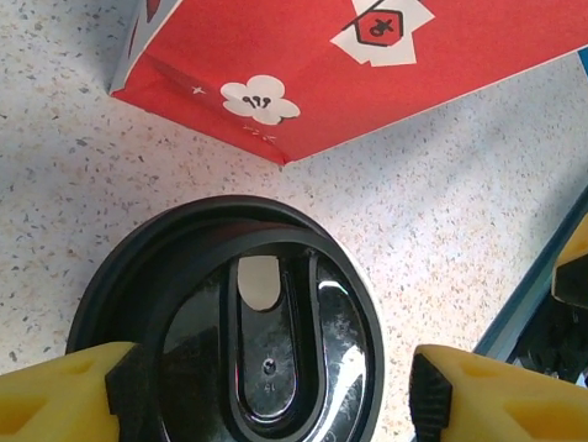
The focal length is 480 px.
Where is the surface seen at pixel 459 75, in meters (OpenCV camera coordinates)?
(0.061, -0.053, 0.176)

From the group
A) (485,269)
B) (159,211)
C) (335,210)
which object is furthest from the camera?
(485,269)

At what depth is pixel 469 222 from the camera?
1.296 ft

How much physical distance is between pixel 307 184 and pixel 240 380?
194 millimetres

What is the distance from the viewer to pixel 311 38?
0.560ft

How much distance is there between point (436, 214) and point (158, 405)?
30.6cm

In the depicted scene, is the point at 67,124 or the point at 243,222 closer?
the point at 243,222

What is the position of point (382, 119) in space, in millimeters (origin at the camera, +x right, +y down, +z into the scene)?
(39, -45, 214)

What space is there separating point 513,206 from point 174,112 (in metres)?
0.327

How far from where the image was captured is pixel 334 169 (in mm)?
315

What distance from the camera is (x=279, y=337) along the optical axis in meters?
0.123

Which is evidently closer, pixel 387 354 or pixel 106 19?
pixel 106 19

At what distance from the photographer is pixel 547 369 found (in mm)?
414

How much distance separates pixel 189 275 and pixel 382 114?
5.24 inches

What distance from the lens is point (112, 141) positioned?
229 millimetres

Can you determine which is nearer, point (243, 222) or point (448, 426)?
point (448, 426)

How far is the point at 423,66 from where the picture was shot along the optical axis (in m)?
0.174

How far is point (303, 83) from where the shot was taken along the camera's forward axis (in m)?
0.196

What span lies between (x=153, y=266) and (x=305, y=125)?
0.134 meters

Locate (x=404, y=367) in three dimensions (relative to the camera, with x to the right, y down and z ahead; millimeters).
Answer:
(73, 97, 328)

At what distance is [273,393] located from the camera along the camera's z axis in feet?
0.397

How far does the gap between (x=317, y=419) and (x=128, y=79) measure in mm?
164

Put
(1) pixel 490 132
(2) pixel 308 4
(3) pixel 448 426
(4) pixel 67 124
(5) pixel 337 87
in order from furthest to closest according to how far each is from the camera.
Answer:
(1) pixel 490 132 > (4) pixel 67 124 > (5) pixel 337 87 > (2) pixel 308 4 > (3) pixel 448 426
